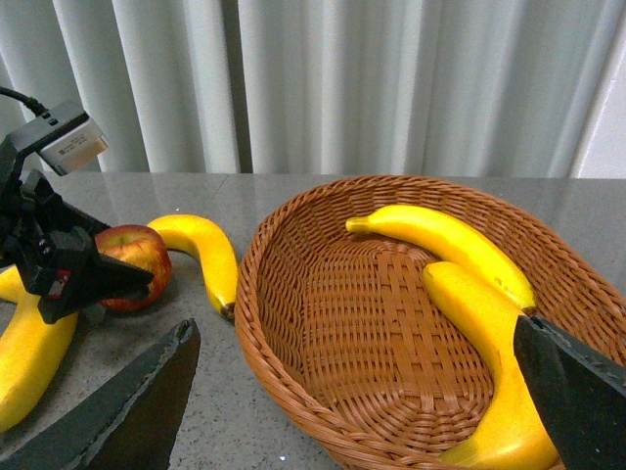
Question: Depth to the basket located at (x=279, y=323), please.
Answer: Estimated at 28.7 cm.

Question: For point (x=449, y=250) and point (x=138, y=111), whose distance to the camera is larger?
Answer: That would be point (x=138, y=111).

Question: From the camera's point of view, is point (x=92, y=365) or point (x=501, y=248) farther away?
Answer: Point (x=501, y=248) is more distant.

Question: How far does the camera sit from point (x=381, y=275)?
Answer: Close to 37.2 cm.

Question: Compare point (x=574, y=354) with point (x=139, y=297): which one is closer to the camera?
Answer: The nearer one is point (x=574, y=354).

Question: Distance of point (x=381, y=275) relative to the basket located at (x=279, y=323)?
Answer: Roughly 12.7 cm.

